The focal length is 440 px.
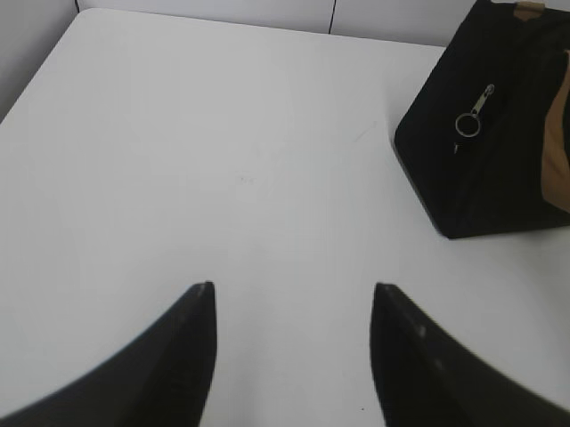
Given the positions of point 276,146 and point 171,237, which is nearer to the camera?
point 171,237

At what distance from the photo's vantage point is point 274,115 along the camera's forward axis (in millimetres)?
542

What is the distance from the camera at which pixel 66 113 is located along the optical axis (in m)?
0.51

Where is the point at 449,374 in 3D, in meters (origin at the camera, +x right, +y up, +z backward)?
(0.028, -0.030, -0.076)

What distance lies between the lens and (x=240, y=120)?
0.53 metres

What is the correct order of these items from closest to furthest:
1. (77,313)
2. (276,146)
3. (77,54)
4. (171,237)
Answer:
(77,313)
(171,237)
(276,146)
(77,54)

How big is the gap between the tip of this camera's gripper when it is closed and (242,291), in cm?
26.4

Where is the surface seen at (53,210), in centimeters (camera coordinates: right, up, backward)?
(-21.6, -1.1, -41.3)

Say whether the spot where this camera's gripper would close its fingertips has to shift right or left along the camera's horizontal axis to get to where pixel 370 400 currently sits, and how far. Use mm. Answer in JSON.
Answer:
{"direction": "right", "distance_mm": 61}

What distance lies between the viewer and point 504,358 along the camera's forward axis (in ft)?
1.18

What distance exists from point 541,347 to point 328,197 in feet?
0.75

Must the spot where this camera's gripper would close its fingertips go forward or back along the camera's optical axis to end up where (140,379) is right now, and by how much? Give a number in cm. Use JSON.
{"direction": "back", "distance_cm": 4.7}

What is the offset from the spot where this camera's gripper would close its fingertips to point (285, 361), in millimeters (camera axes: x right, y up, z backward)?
(-2, -94, -220)

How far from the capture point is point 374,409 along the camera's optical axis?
1.063 ft

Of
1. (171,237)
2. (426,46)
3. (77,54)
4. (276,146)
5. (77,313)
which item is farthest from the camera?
(426,46)

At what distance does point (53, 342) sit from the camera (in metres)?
0.33

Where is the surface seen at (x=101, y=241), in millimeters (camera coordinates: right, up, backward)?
(-165, -38, -396)

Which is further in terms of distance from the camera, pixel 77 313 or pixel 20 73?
pixel 20 73

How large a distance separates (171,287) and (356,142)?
0.28 meters

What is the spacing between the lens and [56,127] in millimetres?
488

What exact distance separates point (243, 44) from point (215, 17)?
3.34 inches

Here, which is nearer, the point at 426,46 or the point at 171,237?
the point at 171,237

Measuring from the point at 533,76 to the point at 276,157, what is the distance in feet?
0.84

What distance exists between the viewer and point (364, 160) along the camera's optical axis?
0.50 m

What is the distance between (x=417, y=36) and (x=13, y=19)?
1.886 ft

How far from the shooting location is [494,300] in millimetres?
396

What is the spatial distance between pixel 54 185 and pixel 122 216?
0.08 metres
